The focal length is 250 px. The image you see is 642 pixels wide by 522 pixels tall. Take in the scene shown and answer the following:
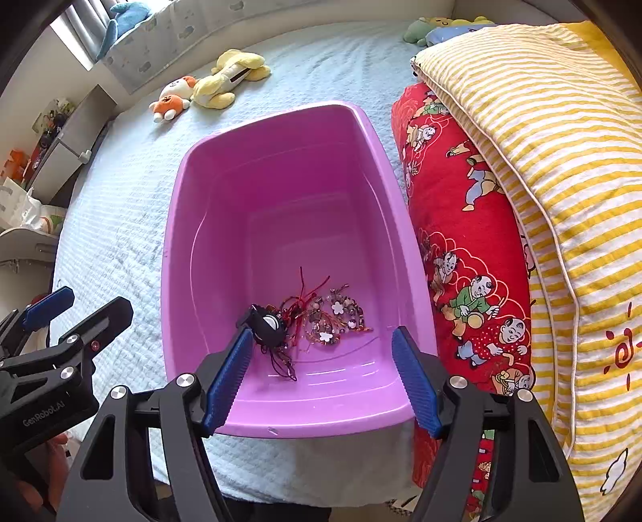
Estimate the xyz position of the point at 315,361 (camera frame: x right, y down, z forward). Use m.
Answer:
(-0.011, 0.133, 0.361)

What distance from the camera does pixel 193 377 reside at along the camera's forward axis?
0.075 m

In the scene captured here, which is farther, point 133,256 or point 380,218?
point 133,256

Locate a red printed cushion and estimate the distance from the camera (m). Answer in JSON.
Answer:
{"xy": [470, 248], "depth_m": 0.191}

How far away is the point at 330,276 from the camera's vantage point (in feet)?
1.279

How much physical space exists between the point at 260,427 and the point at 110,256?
645 mm

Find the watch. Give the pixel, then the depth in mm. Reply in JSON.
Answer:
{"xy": [267, 327], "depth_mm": 331}

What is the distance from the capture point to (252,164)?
13.03 inches

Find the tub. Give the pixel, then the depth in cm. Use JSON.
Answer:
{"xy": [192, 224], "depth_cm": 28.0}

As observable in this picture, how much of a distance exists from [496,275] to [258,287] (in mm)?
344

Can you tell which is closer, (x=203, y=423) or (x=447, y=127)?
(x=203, y=423)

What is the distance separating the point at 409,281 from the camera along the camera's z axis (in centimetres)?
19.1

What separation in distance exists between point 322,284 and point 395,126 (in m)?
0.288

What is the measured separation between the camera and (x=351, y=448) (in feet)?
1.021

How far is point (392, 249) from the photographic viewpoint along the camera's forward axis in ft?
0.785

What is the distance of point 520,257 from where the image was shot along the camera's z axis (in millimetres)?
151

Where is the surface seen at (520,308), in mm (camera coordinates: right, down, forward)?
(154, 26, 146)

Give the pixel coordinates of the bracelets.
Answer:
(334,315)

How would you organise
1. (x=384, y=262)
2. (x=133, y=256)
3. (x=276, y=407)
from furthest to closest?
(x=133, y=256)
(x=384, y=262)
(x=276, y=407)

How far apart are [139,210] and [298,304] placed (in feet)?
1.684

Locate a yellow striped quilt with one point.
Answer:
(542, 141)

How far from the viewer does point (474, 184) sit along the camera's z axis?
192 mm
